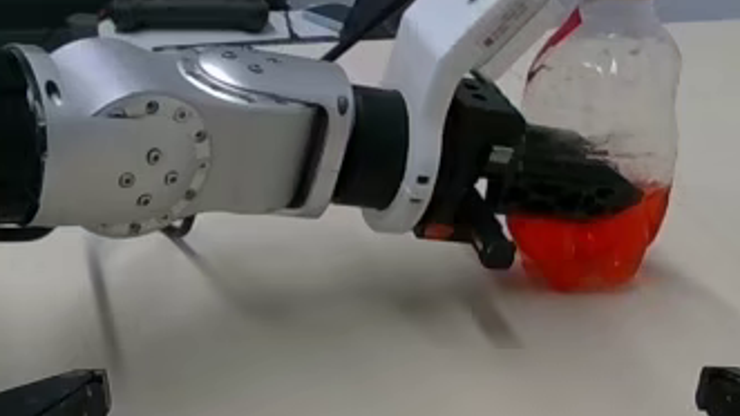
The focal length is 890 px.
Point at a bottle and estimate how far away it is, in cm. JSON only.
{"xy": [604, 79], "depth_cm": 35.4}
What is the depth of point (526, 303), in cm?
39.5
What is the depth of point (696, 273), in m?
0.42
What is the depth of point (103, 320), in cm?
37.3
